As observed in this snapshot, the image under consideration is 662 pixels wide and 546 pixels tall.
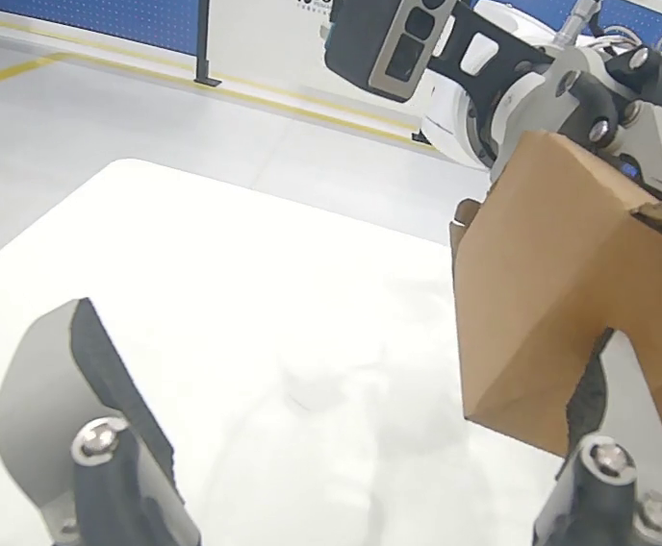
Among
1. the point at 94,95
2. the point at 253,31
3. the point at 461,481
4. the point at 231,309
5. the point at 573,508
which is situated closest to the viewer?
the point at 573,508

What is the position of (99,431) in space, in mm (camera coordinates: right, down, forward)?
(-41, 28, 81)

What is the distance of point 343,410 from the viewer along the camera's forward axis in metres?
0.37

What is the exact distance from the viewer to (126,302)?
16.38 inches

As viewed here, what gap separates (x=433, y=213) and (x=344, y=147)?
0.74m

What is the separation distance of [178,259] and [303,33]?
273.2 centimetres

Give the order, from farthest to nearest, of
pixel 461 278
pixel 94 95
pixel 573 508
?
pixel 94 95 → pixel 461 278 → pixel 573 508

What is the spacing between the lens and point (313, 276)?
1.691ft

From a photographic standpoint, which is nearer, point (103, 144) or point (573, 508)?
point (573, 508)

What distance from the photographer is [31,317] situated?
0.38 m

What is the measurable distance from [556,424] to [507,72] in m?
0.20

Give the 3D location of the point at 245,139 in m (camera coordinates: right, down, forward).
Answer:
(-0.431, -0.675, 2.439)

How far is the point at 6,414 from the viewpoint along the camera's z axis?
0.08 m

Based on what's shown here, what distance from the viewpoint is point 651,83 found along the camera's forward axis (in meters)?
0.16

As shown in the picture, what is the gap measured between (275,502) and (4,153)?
6.614 ft

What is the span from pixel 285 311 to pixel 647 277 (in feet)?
1.22

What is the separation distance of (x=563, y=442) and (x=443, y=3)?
0.17 meters

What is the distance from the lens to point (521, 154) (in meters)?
0.19

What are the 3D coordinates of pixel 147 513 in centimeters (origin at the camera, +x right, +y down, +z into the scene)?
(-2.9, 3.8, 7.2)

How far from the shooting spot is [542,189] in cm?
15.0

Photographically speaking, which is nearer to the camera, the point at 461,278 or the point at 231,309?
the point at 461,278

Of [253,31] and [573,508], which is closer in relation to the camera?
[573,508]

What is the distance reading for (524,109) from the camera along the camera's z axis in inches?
8.64
